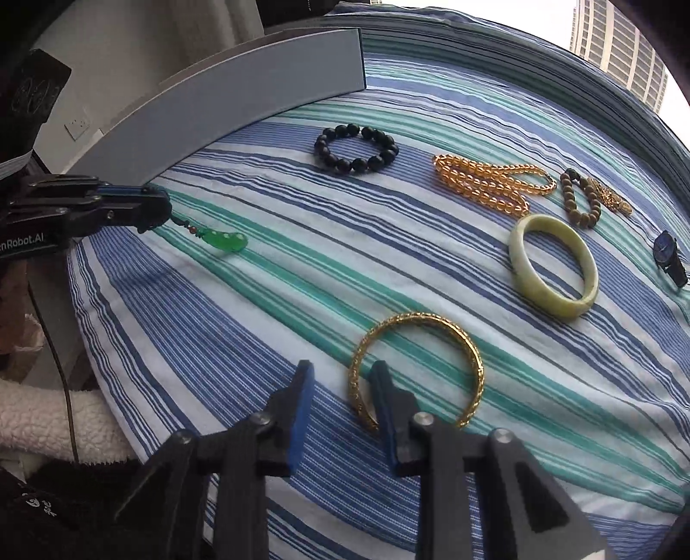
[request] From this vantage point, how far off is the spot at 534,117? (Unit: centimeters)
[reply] 24.0
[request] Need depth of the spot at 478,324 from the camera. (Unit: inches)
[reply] 5.2
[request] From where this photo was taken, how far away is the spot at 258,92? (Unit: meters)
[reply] 0.242
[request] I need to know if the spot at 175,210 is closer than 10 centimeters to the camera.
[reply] No.
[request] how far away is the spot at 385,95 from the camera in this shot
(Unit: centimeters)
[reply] 27.5
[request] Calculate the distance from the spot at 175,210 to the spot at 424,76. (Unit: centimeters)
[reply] 42.7
